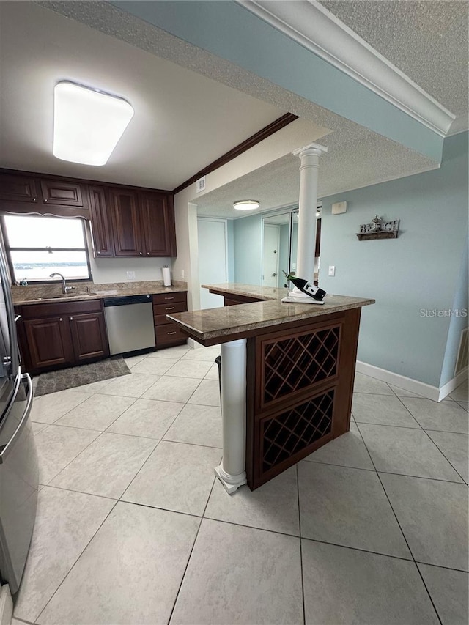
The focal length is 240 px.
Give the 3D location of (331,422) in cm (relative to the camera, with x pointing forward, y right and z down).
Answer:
(184, 74, 84)

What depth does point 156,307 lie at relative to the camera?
3631 mm

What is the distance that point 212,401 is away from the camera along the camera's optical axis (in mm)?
2373

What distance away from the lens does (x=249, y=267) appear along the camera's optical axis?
15.6 feet

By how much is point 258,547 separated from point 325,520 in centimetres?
39

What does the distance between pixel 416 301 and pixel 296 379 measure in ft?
5.47

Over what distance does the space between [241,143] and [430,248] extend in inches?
77.9

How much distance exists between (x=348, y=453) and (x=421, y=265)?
1.82m

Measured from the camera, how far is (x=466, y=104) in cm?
165

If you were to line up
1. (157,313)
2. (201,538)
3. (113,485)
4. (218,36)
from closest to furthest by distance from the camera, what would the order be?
(218,36), (201,538), (113,485), (157,313)

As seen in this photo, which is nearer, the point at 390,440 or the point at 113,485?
the point at 113,485

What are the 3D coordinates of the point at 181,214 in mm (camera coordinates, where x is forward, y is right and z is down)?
(3656, -811, -1500)

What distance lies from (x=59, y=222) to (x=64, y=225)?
6cm

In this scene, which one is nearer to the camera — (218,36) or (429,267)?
(218,36)

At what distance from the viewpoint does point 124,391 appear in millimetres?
2592

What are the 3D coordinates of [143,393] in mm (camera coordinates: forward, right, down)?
(2545, -970, 865)

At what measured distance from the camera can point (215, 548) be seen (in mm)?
1170

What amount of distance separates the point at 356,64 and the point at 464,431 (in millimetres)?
2651

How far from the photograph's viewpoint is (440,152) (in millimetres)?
1986

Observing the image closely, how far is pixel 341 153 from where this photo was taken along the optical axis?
70.3 inches

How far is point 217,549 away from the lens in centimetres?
117

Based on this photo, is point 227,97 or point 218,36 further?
point 227,97

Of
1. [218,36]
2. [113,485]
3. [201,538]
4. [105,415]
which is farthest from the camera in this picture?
[105,415]
